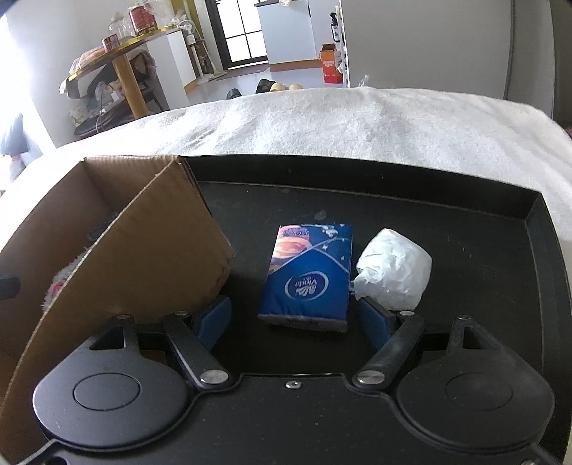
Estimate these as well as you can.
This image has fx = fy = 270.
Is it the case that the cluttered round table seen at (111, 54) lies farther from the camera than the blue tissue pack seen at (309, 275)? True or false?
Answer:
true
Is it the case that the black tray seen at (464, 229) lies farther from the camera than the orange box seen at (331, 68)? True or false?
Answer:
false
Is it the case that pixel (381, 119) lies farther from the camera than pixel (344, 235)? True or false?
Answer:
true
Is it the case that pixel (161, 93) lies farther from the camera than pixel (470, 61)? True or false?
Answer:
true
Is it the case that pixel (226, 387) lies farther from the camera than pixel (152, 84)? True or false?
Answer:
false
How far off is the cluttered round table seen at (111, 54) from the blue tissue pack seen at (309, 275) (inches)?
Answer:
36.0 inches
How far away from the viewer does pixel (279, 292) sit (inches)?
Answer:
5.3 inches
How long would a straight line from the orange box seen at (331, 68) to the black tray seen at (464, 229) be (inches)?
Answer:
67.7 inches
